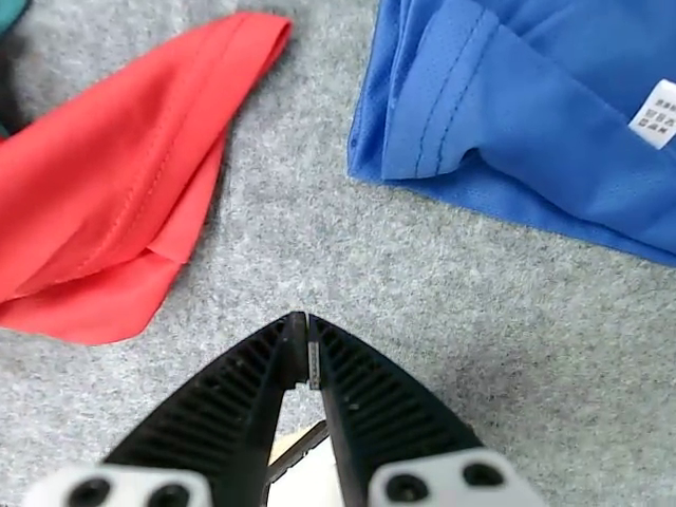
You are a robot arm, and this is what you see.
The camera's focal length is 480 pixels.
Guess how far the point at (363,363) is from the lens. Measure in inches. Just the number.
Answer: 4.3
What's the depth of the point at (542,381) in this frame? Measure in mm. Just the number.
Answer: 206
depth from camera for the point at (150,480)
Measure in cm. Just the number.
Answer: 7.4
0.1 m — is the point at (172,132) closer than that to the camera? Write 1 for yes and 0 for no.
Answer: 0
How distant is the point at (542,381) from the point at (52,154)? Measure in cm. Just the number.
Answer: 20.0
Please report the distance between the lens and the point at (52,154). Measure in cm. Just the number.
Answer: 12.8
